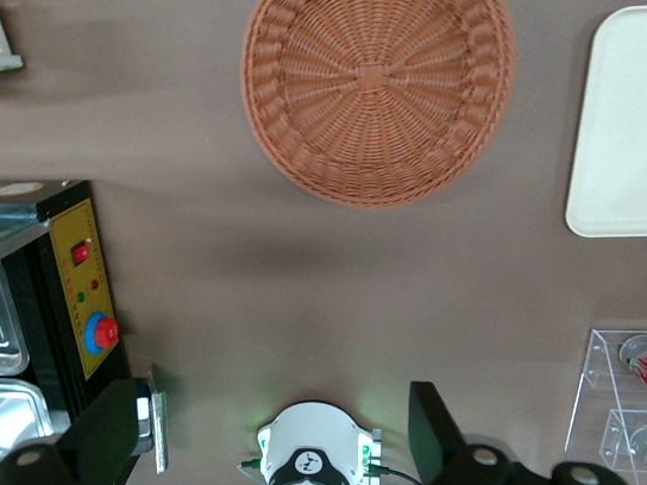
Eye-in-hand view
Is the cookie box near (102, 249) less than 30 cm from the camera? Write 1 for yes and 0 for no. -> not in this picture
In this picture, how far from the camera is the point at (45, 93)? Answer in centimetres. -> 57.8
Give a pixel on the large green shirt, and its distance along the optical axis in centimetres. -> not in this picture
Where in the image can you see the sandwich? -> no sandwich in view
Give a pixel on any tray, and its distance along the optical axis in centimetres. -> (628, 127), 54.9 cm
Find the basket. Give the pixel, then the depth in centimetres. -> (377, 74), 53.4 cm
